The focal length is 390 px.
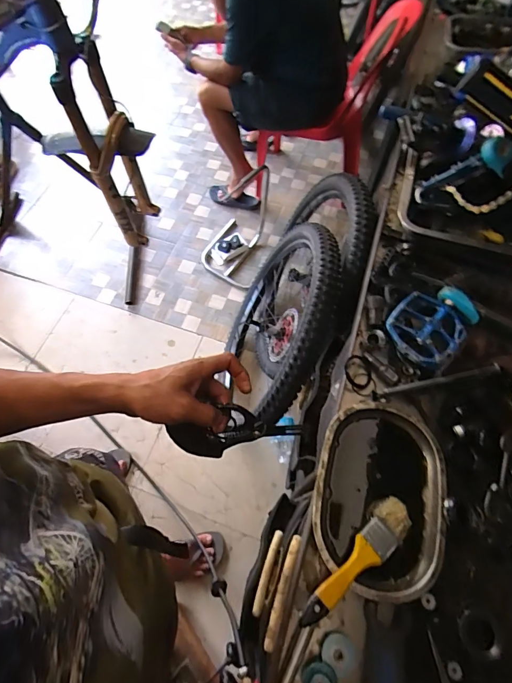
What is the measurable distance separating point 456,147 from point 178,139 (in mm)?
1726

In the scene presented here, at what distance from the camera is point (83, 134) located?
87.5cm

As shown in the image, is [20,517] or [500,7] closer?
[20,517]

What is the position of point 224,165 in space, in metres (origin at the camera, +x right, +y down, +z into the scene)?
(-0.172, -0.934, 1.949)

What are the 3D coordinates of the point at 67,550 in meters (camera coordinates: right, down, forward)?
(-0.148, 0.160, 0.308)

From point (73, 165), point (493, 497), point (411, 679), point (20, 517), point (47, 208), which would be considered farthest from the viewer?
point (47, 208)

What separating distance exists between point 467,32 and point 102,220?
1495 millimetres

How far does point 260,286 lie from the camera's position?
4.731 ft

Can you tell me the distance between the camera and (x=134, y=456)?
133.9cm

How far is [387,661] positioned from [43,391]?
0.468 metres

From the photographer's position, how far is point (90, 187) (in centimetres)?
166.7

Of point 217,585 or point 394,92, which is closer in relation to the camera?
point 217,585

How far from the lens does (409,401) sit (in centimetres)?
58.1

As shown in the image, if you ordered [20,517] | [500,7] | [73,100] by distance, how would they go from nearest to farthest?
[20,517]
[73,100]
[500,7]

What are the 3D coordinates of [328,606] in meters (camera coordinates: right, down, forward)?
(0.074, 0.275, 0.439)

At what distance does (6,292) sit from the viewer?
1600 mm

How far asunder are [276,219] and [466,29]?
3.019ft

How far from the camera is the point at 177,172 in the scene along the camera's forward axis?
1.919 metres

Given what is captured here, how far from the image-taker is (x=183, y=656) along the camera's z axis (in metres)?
1.070

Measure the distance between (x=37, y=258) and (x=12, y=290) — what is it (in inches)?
8.23

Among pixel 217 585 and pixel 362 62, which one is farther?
pixel 362 62

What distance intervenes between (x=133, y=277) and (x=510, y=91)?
141.9cm

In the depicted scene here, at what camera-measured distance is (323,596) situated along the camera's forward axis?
1.456 ft
